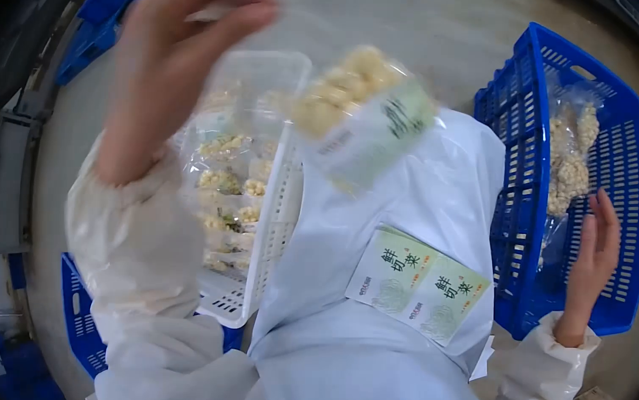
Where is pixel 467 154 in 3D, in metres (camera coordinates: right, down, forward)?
(0.175, -0.058, 0.273)

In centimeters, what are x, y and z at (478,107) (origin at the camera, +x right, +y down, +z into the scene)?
(49.5, -31.2, 68.1)

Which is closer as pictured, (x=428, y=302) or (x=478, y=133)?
(x=478, y=133)

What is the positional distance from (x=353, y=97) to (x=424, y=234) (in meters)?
0.20

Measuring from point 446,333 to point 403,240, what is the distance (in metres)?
0.16

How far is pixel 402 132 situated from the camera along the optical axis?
22.4cm

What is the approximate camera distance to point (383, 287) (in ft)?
1.15

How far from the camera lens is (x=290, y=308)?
0.35m

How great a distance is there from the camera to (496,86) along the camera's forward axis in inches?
21.20

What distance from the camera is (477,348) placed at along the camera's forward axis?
31.2cm

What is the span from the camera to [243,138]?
0.66m

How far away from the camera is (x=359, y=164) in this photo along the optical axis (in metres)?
0.25

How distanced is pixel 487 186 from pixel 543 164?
171 millimetres

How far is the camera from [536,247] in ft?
1.03

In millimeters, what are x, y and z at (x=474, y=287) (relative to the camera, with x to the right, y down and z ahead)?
(203, 114, 284)

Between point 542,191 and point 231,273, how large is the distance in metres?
0.82

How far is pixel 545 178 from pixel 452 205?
0.22m

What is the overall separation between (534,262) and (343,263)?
0.32 meters

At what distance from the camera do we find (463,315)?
29.6 centimetres
